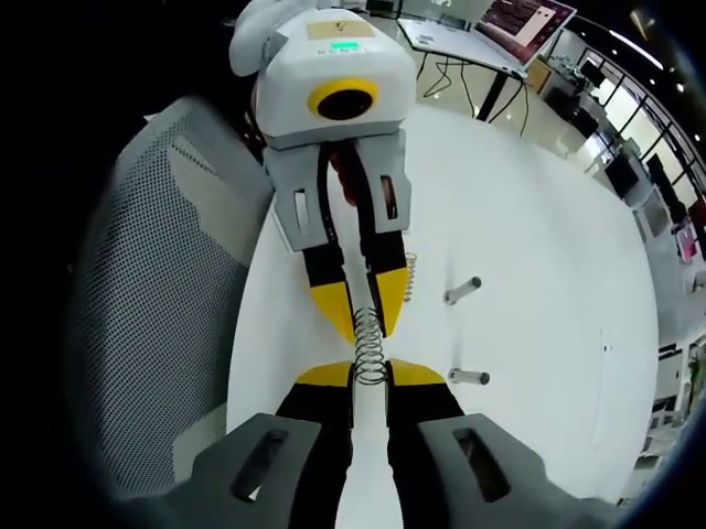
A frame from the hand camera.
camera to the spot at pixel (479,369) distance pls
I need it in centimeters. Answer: Around 21.6 cm.
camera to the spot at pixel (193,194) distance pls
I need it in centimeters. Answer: Around 18.4 cm.
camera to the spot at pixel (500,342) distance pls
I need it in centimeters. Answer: Around 22.9 cm.
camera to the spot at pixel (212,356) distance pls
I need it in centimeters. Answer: Around 21.4 cm.
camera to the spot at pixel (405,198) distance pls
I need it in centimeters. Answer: Around 13.1 cm.
